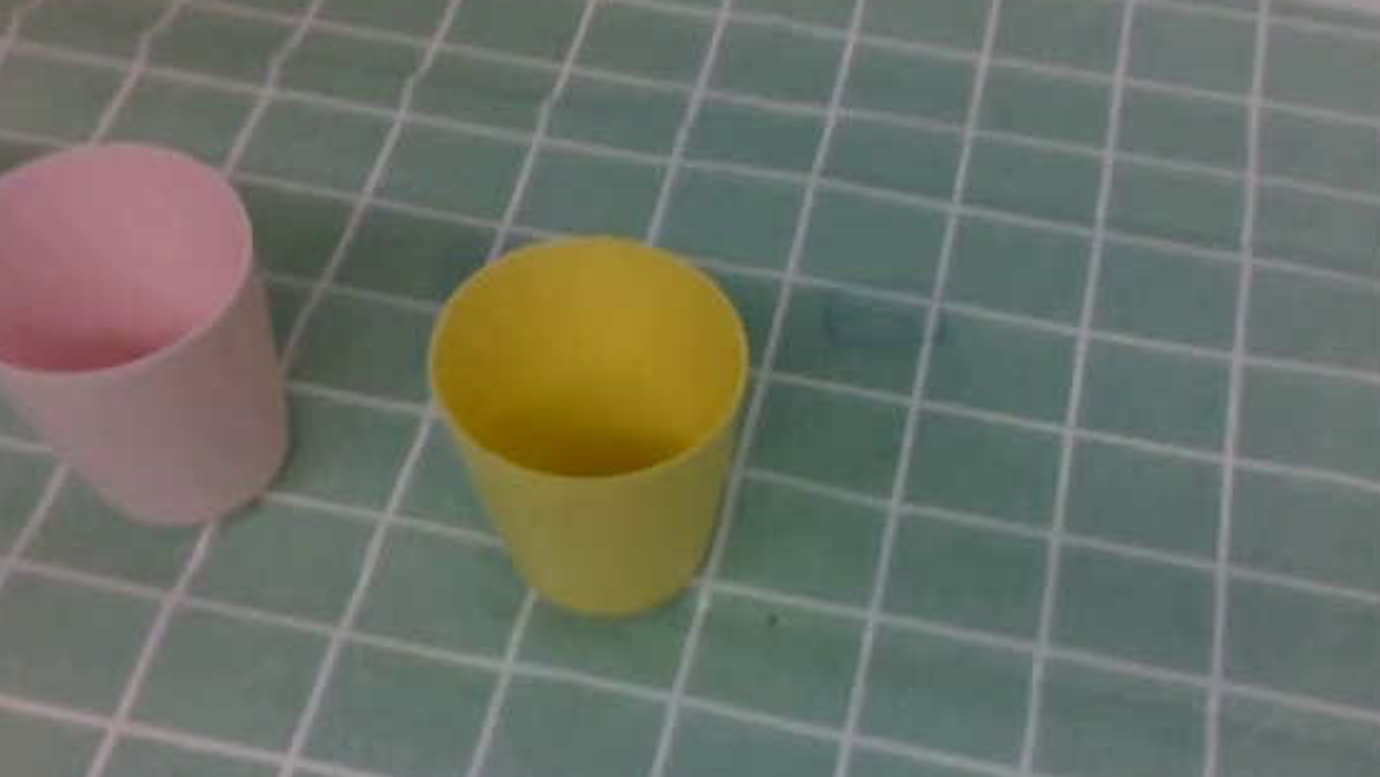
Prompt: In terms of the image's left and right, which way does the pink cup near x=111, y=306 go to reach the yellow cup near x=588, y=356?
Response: right

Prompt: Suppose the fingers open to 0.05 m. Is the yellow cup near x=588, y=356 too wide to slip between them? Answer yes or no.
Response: yes

